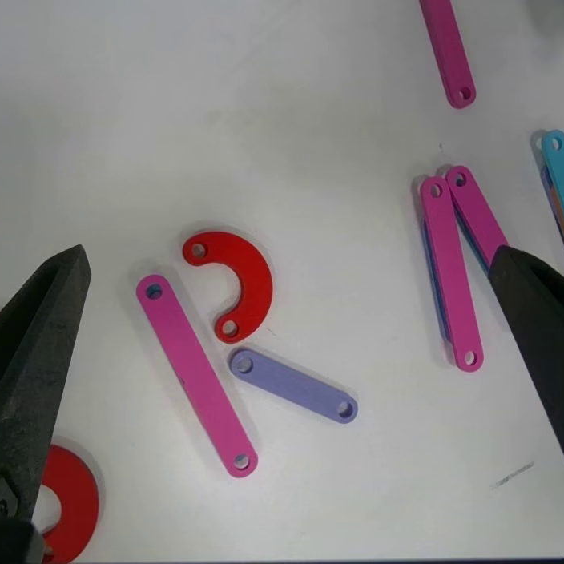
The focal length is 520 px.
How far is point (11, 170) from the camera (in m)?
0.291
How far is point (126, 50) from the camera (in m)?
0.307
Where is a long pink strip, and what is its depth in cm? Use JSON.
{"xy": [435, 191], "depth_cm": 34.0}
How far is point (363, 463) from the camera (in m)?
0.332
